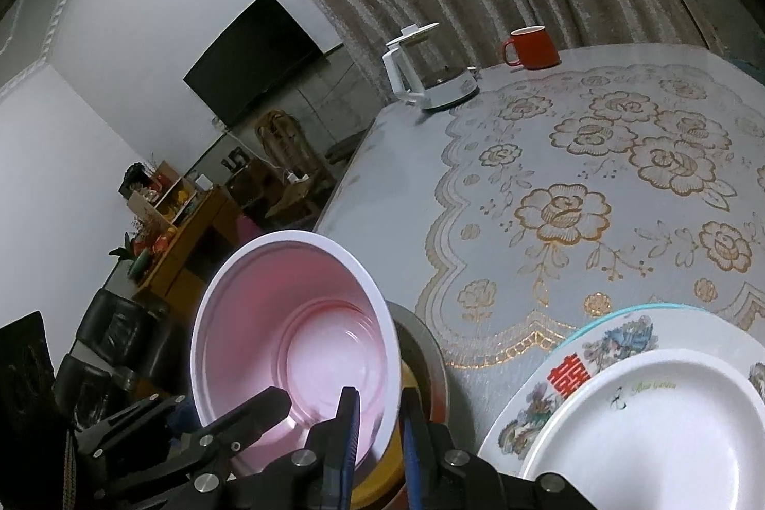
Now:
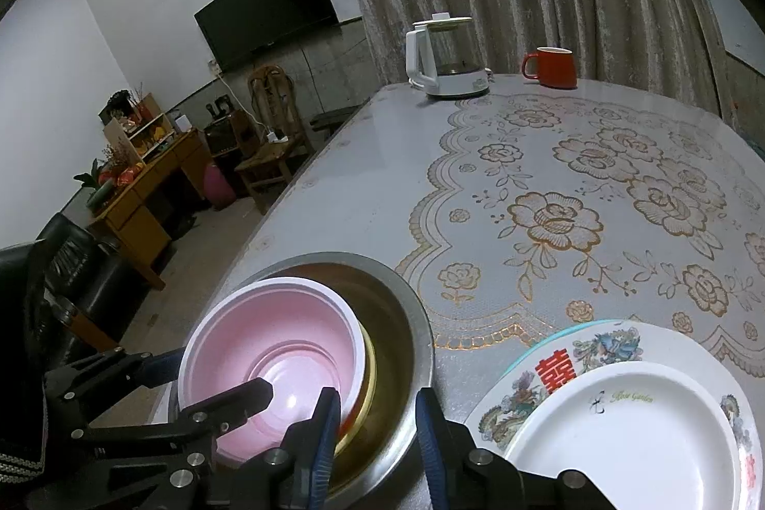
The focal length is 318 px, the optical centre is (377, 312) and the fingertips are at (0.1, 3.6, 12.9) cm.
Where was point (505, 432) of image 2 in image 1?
[525, 443]
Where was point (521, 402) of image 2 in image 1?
[537, 413]
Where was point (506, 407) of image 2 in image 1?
[523, 420]
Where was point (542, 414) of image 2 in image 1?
[559, 420]
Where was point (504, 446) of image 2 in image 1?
[523, 457]
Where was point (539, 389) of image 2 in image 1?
[554, 397]
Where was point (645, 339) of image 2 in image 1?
[659, 324]
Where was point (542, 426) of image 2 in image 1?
[560, 432]
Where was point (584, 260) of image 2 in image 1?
[596, 249]
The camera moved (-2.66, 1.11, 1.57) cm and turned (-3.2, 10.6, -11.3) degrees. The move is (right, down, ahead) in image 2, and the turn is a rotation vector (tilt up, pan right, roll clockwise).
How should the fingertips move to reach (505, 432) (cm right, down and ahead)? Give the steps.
Match in image 1: (525, 443)
Lens distortion: noticeable, but triangulation still works here
Corrected for the turn = (525, 443) rotated by (3.2, -10.6, 11.3) degrees = (432, 435)
Disparity in x = 432 - 505 = -73 px
Pixels from centre = 432 - 377 = 55 px
Depth = (focal length × move right - pixels from centre × move ahead) / disparity = (318 × (-2.66) - 55 × 1.57) / (-73) = (-845.88 - 86.35) / (-73) = -932.23 / (-73) = 12.8 cm
Right of the camera ≈ 5.8 cm
Down from the camera ≈ 5.4 cm
From the fingertips = (right, down, depth) - fingertips = (5.8, 5.4, 12.8) - (0.1, 3.6, 12.9) = (5.7, 1.8, -0.1) cm
Between the fingers? no
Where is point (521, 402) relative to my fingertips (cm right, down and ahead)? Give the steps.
Match in image 1: (537, 413)
Lens distortion: noticeable, but triangulation still works here
Corrected for the turn = (537, 413) rotated by (3.2, -10.6, 11.3) degrees = (448, 409)
Disparity in x = 448 - 521 = -73 px
Pixels from centre = 448 - 377 = 71 px
Depth = (focal length × move right - pixels from centre × move ahead) / disparity = (318 × (-2.66) - 71 × 1.57) / (-73) = (-845.88 - 111.47) / (-73) = -957.35 / (-73) = 13.1 cm
Right of the camera ≈ 6.6 cm
Down from the camera ≈ 4.1 cm
From the fingertips = (right, down, depth) - fingertips = (6.6, 4.1, 13.1) - (0.1, 3.6, 12.9) = (6.5, 0.5, 0.2) cm
Between the fingers? no
